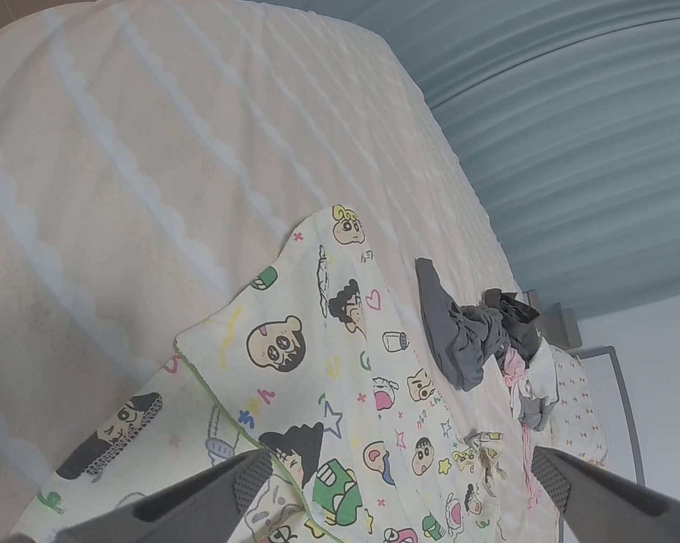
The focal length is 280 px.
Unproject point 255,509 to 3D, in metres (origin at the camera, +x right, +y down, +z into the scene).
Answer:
(-0.062, 0.146, 0.136)

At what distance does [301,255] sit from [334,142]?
0.195 m

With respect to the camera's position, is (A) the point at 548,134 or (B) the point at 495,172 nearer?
(A) the point at 548,134

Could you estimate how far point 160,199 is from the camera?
0.177 meters

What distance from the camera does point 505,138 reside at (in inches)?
41.74

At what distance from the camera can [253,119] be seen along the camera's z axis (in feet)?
0.874

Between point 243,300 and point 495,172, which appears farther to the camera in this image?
point 495,172

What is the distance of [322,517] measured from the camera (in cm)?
15.1

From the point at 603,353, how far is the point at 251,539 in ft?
6.536

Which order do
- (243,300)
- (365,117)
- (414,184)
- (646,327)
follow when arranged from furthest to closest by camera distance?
(646,327) → (414,184) → (365,117) → (243,300)

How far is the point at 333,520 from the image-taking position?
15.3 cm

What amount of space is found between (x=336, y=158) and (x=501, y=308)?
48.4 cm

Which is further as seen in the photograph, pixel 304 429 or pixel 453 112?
pixel 453 112

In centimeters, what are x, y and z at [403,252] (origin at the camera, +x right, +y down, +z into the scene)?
(9.0, -2.8, 38.8)

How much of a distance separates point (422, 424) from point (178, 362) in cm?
26.0

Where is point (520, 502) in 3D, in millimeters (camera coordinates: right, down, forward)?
(405, 542, 413)

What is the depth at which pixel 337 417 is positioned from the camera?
200mm

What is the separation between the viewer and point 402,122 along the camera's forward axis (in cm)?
59.3

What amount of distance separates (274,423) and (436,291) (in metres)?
0.297

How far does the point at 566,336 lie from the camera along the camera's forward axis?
4.442 feet

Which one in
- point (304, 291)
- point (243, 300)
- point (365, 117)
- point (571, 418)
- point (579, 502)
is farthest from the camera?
point (571, 418)

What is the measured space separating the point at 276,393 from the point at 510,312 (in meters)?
0.562

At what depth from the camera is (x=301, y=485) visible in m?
0.143
